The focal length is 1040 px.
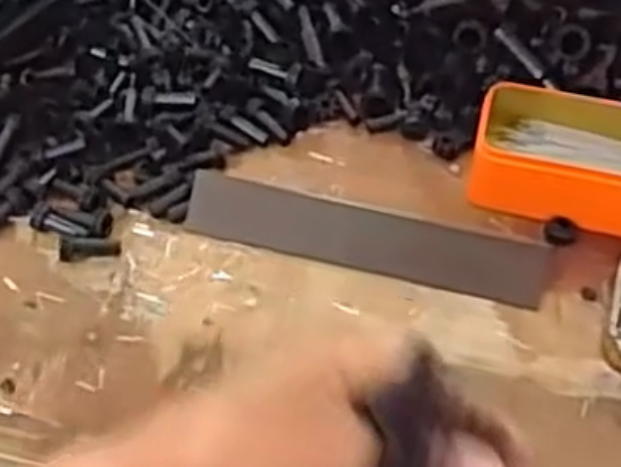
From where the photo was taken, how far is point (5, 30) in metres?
0.685

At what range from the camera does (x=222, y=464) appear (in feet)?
1.168

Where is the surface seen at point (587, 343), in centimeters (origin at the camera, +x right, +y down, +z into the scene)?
(15.7, 6.2, 60.9)

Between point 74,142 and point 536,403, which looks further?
point 74,142

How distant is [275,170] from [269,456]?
0.353 m

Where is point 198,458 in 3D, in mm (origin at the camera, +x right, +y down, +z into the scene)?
(-38, 75, 355)

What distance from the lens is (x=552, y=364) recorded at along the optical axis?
59.7cm

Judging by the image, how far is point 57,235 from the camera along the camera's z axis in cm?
63.8

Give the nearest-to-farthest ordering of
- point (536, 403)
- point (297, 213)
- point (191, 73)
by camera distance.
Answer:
point (536, 403), point (297, 213), point (191, 73)

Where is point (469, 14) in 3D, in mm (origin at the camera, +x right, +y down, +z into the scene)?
(108, -148, 706)

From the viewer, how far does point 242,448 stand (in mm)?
360

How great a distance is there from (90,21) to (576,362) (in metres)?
0.399

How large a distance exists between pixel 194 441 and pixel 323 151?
0.378 m

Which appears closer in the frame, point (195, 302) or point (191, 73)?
point (195, 302)

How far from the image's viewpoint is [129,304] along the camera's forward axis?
23.96 inches

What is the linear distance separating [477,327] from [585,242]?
105 mm

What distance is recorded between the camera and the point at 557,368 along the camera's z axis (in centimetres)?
59.5

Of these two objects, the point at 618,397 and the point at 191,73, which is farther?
the point at 191,73

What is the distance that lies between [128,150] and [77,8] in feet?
0.421

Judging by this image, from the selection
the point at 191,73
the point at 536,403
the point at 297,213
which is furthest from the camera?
the point at 191,73

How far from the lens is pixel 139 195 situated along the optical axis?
65.9cm

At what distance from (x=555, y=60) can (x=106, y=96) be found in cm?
30.4

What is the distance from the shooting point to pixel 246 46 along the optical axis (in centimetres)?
74.5
